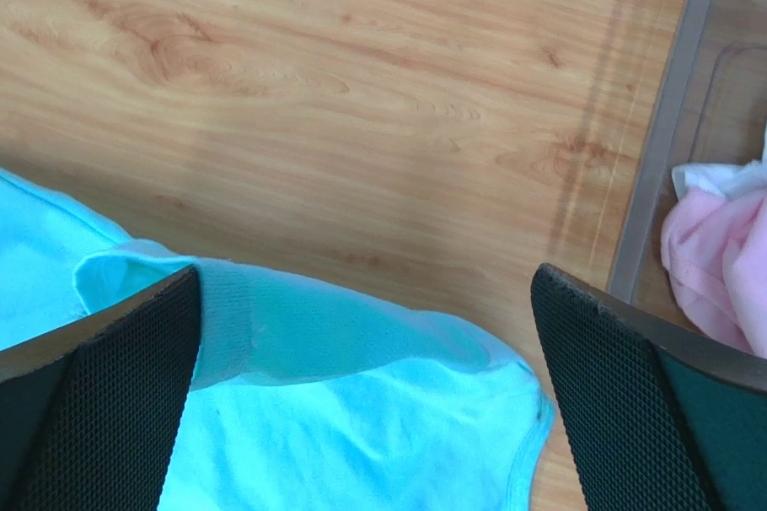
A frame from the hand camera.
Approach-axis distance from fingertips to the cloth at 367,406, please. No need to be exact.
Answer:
0.05 m.
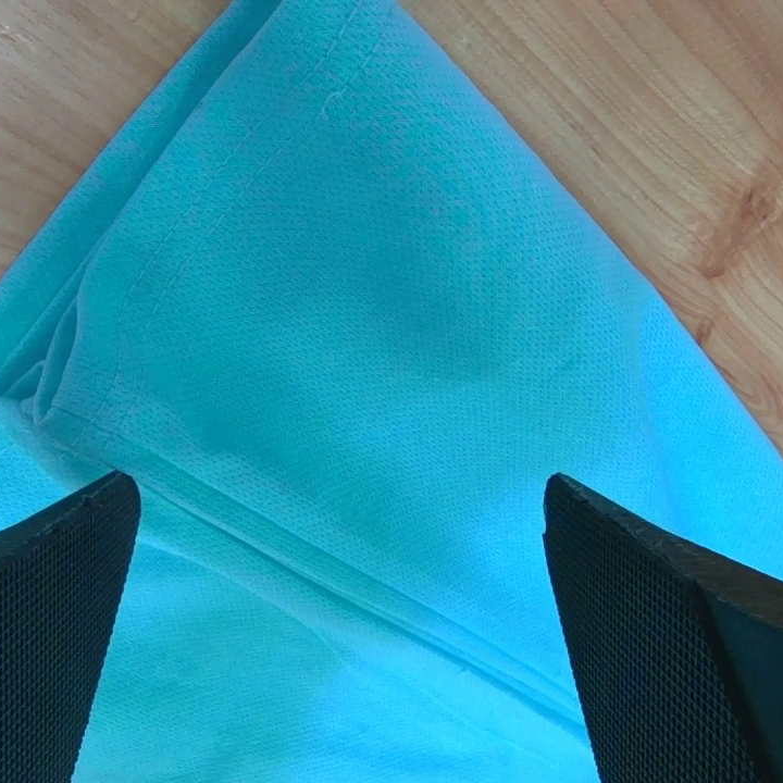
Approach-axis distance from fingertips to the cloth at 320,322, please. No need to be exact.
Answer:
0.04 m.
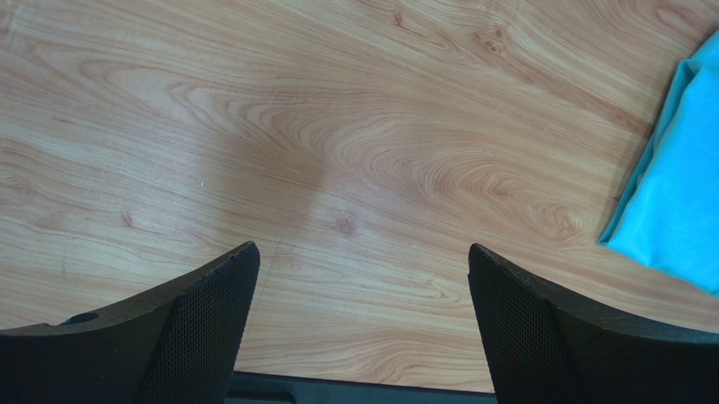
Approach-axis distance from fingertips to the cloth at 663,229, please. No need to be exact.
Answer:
0.12 m.
